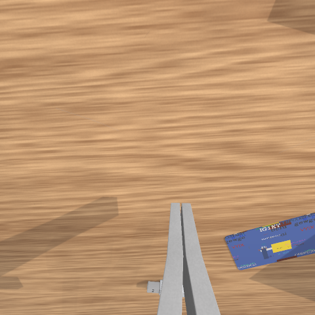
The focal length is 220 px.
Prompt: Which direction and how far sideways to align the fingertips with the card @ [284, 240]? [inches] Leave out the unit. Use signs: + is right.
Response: +3.6

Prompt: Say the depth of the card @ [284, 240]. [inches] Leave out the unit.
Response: 7.2

